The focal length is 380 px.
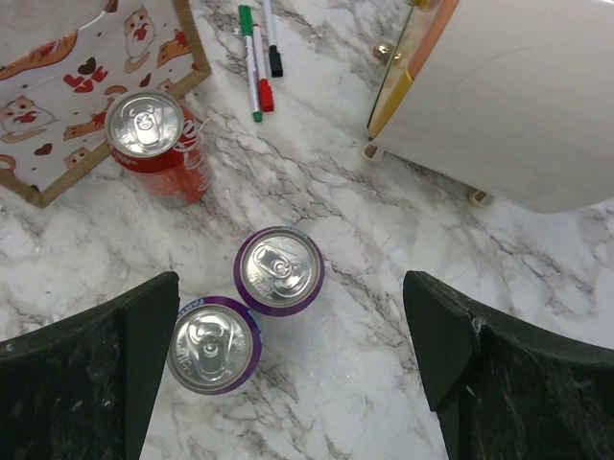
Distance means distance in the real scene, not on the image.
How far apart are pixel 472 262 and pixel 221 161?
0.923ft

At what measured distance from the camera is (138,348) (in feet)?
0.363

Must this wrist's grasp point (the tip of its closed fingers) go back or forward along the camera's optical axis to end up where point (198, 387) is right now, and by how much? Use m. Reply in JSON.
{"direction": "forward", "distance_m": 0.088}

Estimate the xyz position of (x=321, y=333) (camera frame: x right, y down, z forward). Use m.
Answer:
(0.012, 0.098, 0.361)

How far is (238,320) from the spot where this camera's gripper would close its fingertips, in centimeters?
11.4

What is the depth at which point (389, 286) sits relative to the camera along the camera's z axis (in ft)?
1.243

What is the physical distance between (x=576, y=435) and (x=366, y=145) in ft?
1.211

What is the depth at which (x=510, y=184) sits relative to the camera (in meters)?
0.295

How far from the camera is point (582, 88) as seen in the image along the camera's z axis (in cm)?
20.4

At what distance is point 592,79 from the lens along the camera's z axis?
200 millimetres

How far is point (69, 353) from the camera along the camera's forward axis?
7.8 centimetres

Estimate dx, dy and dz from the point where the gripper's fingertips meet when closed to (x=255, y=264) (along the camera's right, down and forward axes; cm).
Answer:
(-2.9, 0.4, 10.8)

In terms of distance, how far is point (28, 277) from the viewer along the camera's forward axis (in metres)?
0.342

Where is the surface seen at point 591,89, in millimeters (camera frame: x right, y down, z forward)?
(154, -78, 203)

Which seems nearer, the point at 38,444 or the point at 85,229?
the point at 38,444

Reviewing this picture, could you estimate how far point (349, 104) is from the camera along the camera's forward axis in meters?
0.417

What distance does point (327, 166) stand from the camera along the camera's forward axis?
39.9 cm

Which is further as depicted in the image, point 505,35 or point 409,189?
point 409,189

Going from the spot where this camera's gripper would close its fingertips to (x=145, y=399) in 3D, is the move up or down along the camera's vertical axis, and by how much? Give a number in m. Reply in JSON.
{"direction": "down", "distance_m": 0.033}

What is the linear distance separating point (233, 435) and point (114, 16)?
0.345 m

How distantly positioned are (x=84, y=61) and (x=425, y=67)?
0.232 metres

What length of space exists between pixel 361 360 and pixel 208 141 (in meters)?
0.267

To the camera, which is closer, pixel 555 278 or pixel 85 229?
pixel 85 229

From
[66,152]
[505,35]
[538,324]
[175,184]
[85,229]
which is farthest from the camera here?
[538,324]

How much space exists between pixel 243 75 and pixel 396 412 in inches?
14.92

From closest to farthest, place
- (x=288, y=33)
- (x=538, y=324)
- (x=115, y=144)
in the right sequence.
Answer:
(x=115, y=144)
(x=538, y=324)
(x=288, y=33)

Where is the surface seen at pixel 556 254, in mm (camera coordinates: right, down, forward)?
(270, 25, 408)
